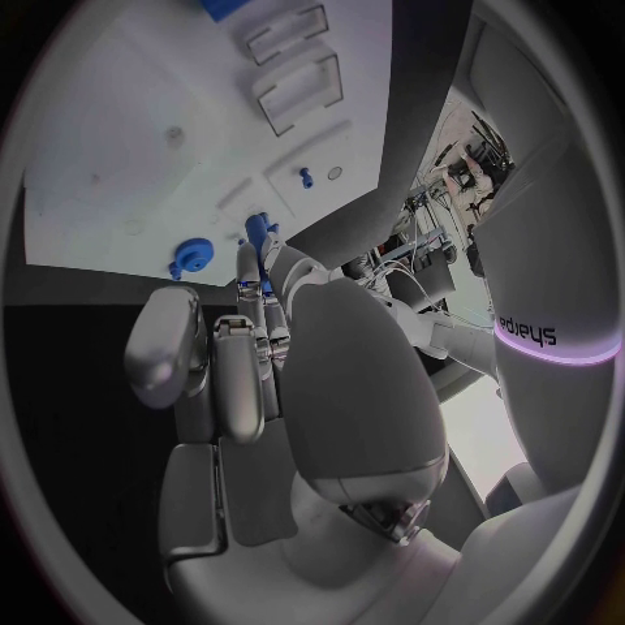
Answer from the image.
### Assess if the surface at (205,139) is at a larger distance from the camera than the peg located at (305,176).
nope

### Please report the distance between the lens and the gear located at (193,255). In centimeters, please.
21.5 cm

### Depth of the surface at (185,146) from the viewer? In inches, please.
4.0 in

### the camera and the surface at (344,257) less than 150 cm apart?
yep

